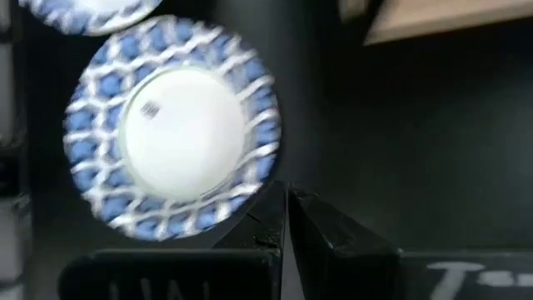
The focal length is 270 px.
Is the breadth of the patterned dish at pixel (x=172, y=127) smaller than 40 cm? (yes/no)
Yes.

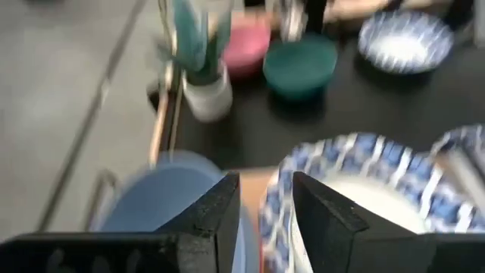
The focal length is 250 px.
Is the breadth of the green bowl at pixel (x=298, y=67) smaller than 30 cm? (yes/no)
Yes.

